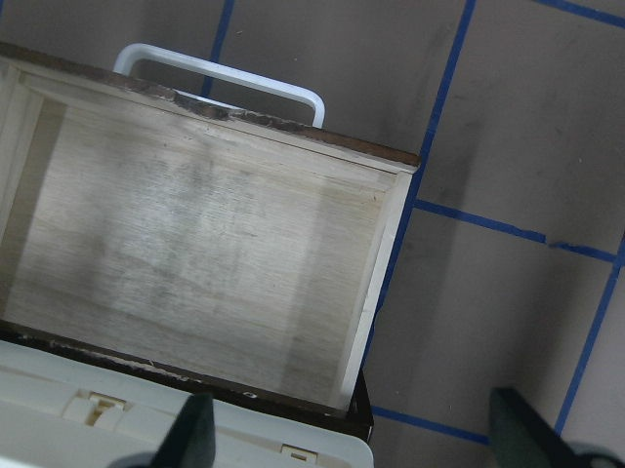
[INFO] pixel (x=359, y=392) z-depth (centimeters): 34.7
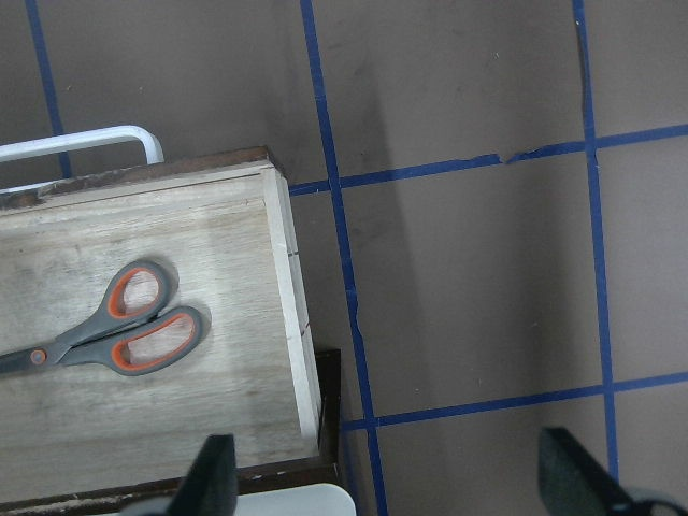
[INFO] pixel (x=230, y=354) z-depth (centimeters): 36.4
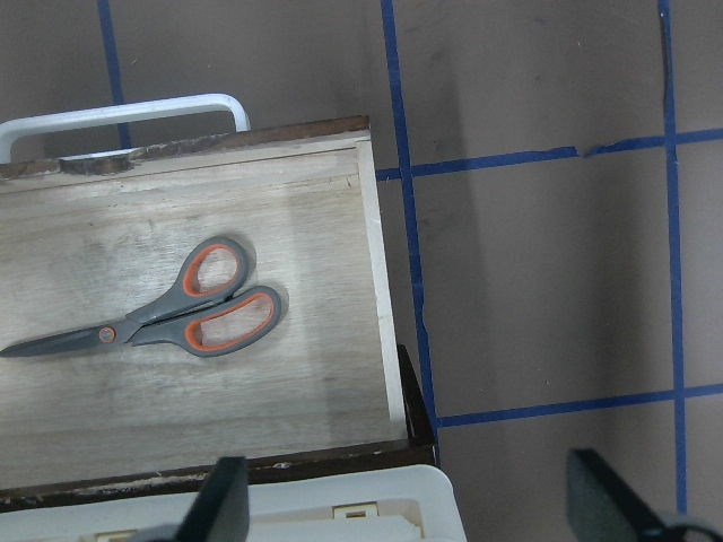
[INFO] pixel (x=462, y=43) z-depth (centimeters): 45.5
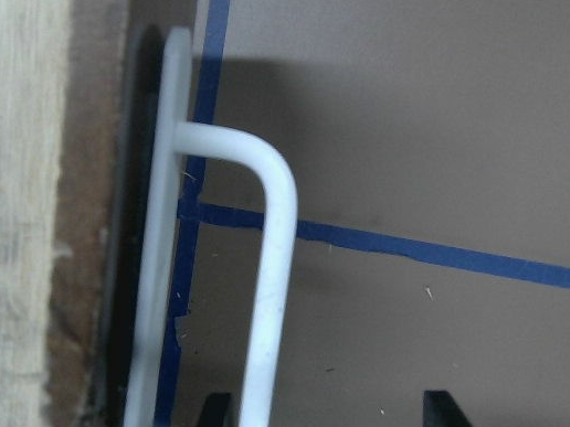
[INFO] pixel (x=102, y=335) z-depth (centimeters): 12.7
